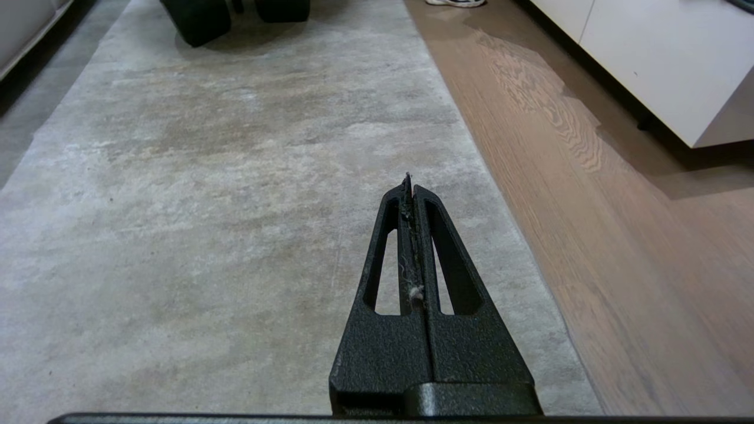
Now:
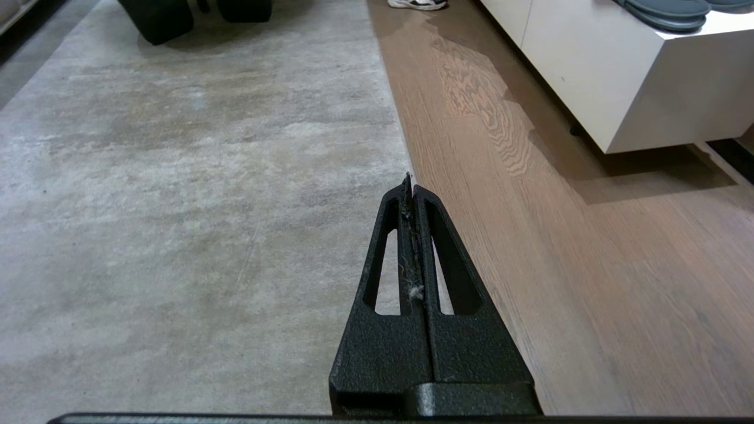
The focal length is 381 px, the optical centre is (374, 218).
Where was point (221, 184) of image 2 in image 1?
[293, 188]
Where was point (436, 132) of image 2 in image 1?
[502, 130]
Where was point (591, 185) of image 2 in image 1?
[670, 180]
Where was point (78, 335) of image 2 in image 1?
[176, 348]
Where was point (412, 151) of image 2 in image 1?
[482, 150]
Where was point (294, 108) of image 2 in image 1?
[352, 108]
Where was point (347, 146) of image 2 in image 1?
[415, 146]
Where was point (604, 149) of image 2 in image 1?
[690, 144]
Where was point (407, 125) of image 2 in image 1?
[471, 124]
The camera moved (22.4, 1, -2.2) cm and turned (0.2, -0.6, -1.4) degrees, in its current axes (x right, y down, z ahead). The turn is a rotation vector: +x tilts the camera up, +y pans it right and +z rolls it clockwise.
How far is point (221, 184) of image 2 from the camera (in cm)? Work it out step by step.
Match in image 1: (293, 188)
Lens distortion: small
Without the rotation = (293, 188) rotated by (-0.2, 0.6, 1.4) degrees = (298, 187)
Disparity in x = 298 - 221 = 77 px
Pixels from centre = 298 - 374 = -76 px
Depth = (focal length * move right - pixels from centre * move ahead) / disparity = (381 * 22.4 - (-76) * (-2.2)) / 77 = (8534.4 - 167.2) / 77 = 8367.2 / 77 = 108.7 cm
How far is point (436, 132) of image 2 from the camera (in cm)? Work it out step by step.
Match in image 1: (502, 130)
Lens distortion: small
Without the rotation = (502, 130) rotated by (-0.2, 0.6, 1.4) degrees = (508, 134)
Disparity in x = 508 - 436 = 72 px
Pixels from centre = 508 - 374 = 134 px
Depth = (focal length * move right - pixels from centre * move ahead) / disparity = (381 * 22.4 - 134 * (-2.2)) / 72 = (8534.4 - (-294.8)) / 72 = 8829.2 / 72 = 122.6 cm
